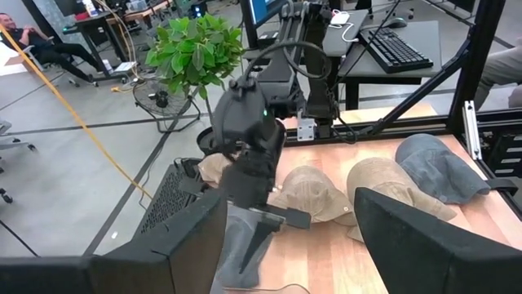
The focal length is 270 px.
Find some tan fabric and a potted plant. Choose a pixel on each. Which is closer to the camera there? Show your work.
Tan fabric: pixel (214, 162), depth ≈ 70.0 cm
Potted plant: pixel (194, 54), depth ≈ 54.1 cm
Compare the depths: 54.1 < 70.0
Answer: potted plant
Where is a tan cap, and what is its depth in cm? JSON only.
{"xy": [376, 174], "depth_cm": 59.2}
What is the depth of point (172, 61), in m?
0.545
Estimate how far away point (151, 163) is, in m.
2.472
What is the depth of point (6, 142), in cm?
312.3
